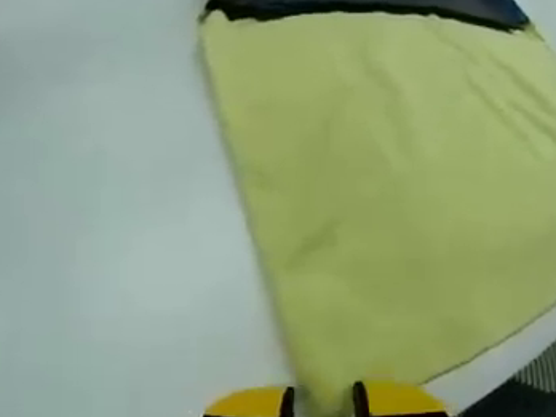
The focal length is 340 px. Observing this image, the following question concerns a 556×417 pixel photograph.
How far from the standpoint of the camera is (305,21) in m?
0.215

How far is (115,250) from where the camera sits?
5.65 inches

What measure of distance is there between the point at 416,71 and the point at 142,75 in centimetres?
17.7

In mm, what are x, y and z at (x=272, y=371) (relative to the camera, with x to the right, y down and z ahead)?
(-4, 65, 125)

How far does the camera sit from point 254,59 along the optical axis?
195 millimetres

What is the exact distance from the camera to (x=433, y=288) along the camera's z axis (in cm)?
14.1

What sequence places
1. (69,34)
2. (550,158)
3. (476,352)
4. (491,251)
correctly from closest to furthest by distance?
(476,352), (491,251), (550,158), (69,34)

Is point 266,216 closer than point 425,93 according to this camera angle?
Yes

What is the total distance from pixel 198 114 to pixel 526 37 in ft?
1.125

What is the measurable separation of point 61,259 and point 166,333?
0.066 meters

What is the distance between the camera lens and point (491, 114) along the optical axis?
7.63 inches

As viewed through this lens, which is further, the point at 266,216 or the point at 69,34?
the point at 69,34

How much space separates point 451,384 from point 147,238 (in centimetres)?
15.3

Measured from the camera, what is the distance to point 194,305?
135 mm

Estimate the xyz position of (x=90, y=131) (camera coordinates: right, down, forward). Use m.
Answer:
(-0.109, -0.045, 0.170)

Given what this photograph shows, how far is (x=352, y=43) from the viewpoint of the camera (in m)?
0.207

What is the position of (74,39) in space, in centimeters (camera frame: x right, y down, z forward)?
(-16.6, -13.5, 20.9)

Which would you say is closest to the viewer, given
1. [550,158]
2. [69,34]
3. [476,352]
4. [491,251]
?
[476,352]

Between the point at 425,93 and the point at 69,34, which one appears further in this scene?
the point at 69,34

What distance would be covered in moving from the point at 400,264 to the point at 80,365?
15.3cm

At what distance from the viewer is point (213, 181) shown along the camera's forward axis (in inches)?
6.31

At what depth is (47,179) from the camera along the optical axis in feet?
0.515

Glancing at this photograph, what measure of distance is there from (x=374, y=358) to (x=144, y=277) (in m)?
0.105
